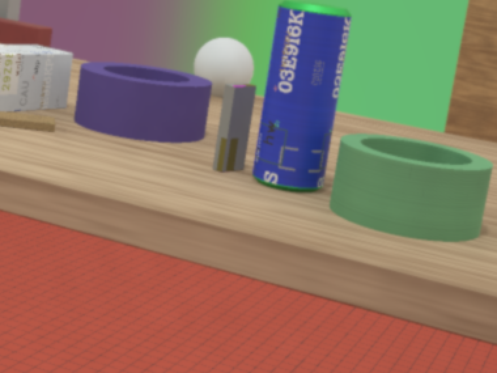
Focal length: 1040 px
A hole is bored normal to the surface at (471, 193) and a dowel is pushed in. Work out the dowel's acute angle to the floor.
about 0°

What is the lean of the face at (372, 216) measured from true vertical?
about 0°

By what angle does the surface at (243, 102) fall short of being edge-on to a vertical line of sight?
about 0°

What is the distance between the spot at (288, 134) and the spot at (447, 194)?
about 0.126 metres

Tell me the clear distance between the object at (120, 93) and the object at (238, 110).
about 0.080 metres

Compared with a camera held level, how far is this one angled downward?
about 13°

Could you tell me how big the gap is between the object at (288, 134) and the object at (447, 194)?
about 0.017 metres

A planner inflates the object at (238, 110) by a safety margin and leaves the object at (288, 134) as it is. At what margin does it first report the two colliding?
about 0.016 metres

